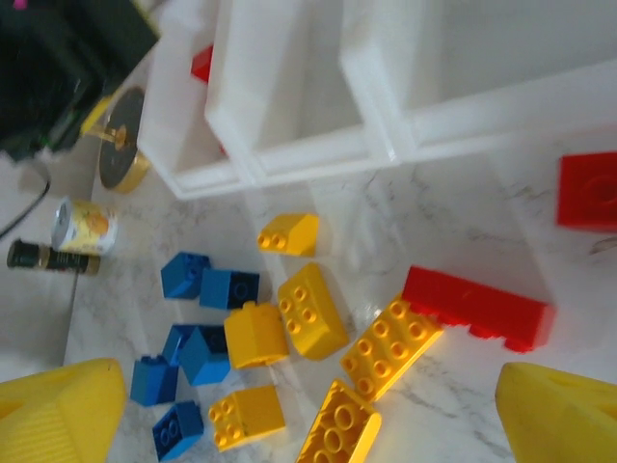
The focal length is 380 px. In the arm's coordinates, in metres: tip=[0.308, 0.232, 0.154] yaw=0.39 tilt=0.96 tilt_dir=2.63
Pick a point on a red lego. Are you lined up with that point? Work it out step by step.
Red lego: pixel (496, 313)
Going straight down, the gripper lands at: (493, 360)
Offset right in the image ≈ 0.013 m
Offset up in the image ≈ 0.022 m
Image right, in the arm's axes = (cos(yaw), sin(yaw)) = (cos(0.39), sin(0.39)) = (0.925, 0.380)
Image up, in the arm's axes = (-sin(yaw), cos(yaw)) = (-0.380, 0.925)
Move = offset right · image right + offset up · image up = 0.013 · (0.925, 0.380) + 0.022 · (-0.380, 0.925) = (0.004, 0.025) m
New position = tip + move = (0.308, 0.232) + (0.004, 0.025) = (0.312, 0.257) m
Distance to move = √(0.004² + 0.025²) = 0.025 m
Lined up (within 0.02 m)? 0.025 ≥ 0.02, so no
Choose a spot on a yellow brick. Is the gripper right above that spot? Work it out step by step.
Yellow brick: pixel (343, 431)
Going straight down, the gripper lands at: (493, 360)
Offset right in the image ≈ -0.082 m
Offset up in the image ≈ -0.042 m
Image right, in the arm's axes = (cos(yaw), sin(yaw)) = (cos(0.39), sin(0.39)) = (0.925, 0.380)
Image up, in the arm's axes = (-sin(yaw), cos(yaw)) = (-0.380, 0.925)
Move = offset right · image right + offset up · image up = -0.082 · (0.925, 0.380) + (-0.042) · (-0.380, 0.925) = (-0.060, -0.070) m
New position = tip + move = (0.308, 0.232) + (-0.060, -0.070) = (0.248, 0.162) m
Distance to move = √((-0.060)² + (-0.070)²) = 0.092 m
Lined up (within 0.02 m)? 0.092 ≥ 0.02, so no
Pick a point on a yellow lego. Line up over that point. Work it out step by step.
Yellow lego: pixel (313, 323)
Going straight down, the gripper lands at: (493, 360)
Offset right in the image ≈ -0.104 m
Offset up in the image ≈ 0.020 m
Image right, in the arm's axes = (cos(yaw), sin(yaw)) = (cos(0.39), sin(0.39)) = (0.925, 0.380)
Image up, in the arm's axes = (-sin(yaw), cos(yaw)) = (-0.380, 0.925)
Move = offset right · image right + offset up · image up = -0.104 · (0.925, 0.380) + 0.020 · (-0.380, 0.925) = (-0.104, -0.021) m
New position = tip + move = (0.308, 0.232) + (-0.104, -0.021) = (0.204, 0.211) m
Distance to move = √((-0.104)² + (-0.021)²) = 0.106 m
Lined up to begin with (within 0.02 m)? 0.106 ≥ 0.02, so no
